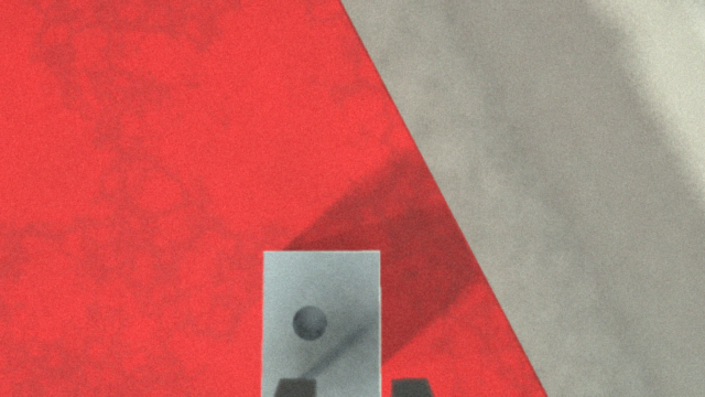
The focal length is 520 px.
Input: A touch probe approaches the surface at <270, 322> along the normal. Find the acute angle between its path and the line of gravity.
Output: 0 deg
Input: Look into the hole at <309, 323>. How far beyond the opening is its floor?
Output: 24 millimeters
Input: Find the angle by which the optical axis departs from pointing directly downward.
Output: 6 deg
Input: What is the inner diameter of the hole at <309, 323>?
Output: 13 millimeters
